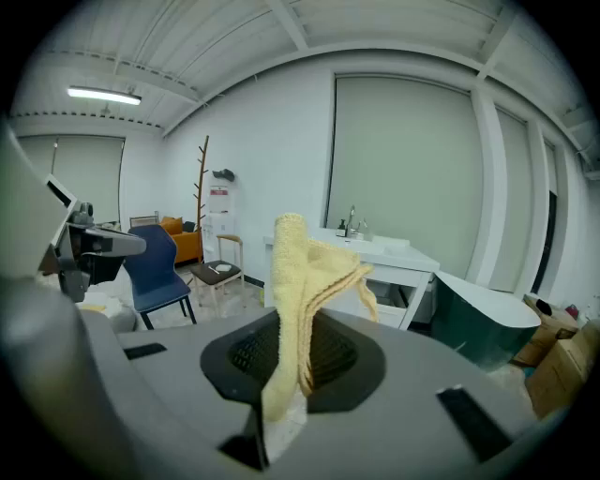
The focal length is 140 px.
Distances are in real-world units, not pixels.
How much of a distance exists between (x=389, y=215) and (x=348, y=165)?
1.949 ft

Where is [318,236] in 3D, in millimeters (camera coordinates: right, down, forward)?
(130, -6, 1039)

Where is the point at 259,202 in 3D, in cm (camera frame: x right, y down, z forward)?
(-44.8, -38.4, 147.0)

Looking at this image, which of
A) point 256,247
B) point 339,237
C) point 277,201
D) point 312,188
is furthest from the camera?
point 256,247

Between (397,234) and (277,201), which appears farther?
(277,201)

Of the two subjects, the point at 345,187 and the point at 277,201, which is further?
the point at 277,201

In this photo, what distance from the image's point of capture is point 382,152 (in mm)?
1070

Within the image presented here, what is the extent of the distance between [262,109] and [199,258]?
1.904m

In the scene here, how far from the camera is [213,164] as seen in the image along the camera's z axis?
1667 millimetres

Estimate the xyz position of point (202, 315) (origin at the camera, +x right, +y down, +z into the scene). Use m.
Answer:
(-0.893, 0.713, 1.046)

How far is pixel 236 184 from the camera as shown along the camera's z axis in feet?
5.083

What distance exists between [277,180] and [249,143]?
2.021 ft

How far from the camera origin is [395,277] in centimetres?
65.5

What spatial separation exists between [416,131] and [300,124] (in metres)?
1.120

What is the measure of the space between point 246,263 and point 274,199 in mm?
881

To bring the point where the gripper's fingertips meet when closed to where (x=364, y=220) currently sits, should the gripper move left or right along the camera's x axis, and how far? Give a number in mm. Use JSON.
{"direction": "right", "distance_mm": 511}

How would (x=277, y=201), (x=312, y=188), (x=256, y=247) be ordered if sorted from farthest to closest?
(x=256, y=247) > (x=277, y=201) > (x=312, y=188)

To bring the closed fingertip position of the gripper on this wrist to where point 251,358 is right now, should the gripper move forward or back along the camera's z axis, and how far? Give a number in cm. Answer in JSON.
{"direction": "back", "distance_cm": 4.2}

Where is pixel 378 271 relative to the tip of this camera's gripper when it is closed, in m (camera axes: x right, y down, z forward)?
(0.417, 0.126, 0.578)

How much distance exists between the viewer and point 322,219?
1322 millimetres

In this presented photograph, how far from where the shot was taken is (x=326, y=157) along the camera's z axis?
1164mm

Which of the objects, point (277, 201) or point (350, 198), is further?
point (277, 201)

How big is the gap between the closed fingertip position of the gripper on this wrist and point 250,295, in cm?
160.3

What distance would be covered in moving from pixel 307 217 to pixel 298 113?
42.15 inches

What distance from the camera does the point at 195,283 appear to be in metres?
1.119

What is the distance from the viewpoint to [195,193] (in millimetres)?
1900

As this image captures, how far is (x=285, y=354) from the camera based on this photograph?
85mm
